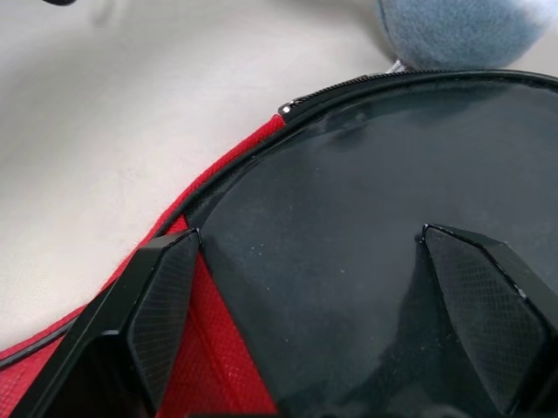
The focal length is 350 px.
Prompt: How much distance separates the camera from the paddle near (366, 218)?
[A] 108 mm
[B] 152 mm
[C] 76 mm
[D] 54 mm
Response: A

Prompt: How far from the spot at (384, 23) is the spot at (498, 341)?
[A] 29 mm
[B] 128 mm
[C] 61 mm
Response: B

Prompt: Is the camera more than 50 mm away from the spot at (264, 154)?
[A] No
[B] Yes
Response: B

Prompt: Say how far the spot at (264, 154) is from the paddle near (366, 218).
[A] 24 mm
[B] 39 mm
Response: B

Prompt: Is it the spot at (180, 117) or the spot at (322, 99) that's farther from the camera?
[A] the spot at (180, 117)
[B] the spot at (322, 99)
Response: A

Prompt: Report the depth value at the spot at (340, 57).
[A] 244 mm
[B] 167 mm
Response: B

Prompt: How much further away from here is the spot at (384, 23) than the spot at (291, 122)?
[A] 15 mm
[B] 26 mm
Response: B

